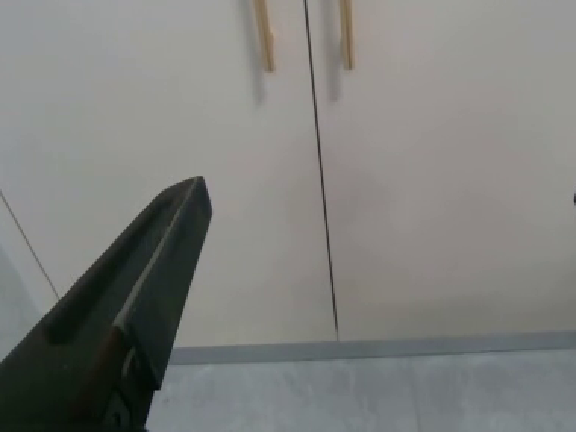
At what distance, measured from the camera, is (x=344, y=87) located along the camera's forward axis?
18.71 inches

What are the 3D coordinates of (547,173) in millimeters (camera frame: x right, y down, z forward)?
(285, -47, 511)

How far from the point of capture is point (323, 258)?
1.993ft

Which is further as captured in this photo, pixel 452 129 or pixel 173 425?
pixel 173 425

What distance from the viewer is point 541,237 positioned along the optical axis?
1.849ft

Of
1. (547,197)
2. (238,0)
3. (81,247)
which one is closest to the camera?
(238,0)

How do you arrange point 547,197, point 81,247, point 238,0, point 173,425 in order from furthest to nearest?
point 173,425 > point 81,247 > point 547,197 > point 238,0

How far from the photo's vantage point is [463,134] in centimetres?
49.2

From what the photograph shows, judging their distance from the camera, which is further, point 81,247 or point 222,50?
point 81,247

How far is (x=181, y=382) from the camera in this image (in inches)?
30.52

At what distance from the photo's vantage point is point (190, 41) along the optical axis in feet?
1.518

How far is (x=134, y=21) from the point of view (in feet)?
1.503

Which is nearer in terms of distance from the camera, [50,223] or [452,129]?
[452,129]

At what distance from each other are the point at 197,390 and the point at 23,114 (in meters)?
0.447

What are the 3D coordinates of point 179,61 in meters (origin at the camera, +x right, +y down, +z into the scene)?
(-0.098, -0.143, 0.476)

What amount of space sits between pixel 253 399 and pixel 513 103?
1.766 ft

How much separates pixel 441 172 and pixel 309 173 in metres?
0.142

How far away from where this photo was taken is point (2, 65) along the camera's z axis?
19.56 inches

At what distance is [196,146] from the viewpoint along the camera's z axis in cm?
52.8

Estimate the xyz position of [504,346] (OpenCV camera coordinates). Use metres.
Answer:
(0.330, 0.200, 0.724)

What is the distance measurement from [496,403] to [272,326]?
0.340 meters

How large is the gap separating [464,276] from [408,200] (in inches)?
5.67

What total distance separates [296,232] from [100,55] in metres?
0.266
